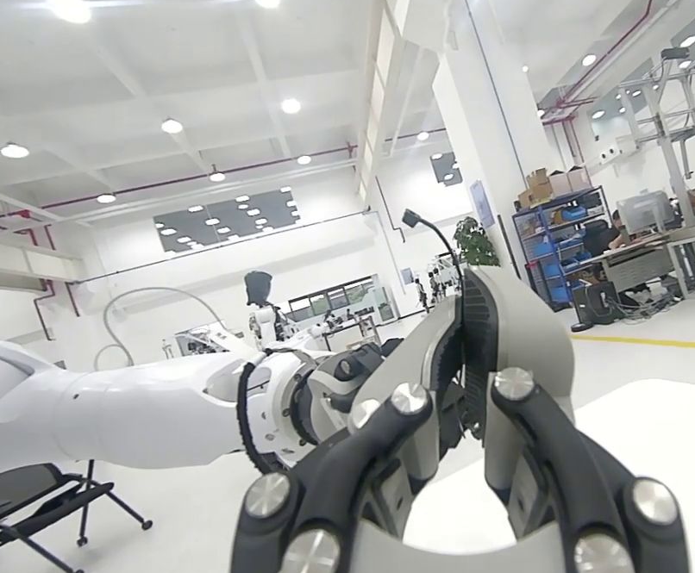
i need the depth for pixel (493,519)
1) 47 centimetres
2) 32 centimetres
1)
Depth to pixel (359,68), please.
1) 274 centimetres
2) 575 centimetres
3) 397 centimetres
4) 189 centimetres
2)
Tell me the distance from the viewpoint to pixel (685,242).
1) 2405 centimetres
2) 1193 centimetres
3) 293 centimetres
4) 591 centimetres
3)
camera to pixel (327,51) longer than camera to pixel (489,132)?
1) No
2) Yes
2)
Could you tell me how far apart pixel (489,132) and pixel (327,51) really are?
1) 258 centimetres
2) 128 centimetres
1)
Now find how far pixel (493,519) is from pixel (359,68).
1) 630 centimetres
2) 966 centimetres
1)
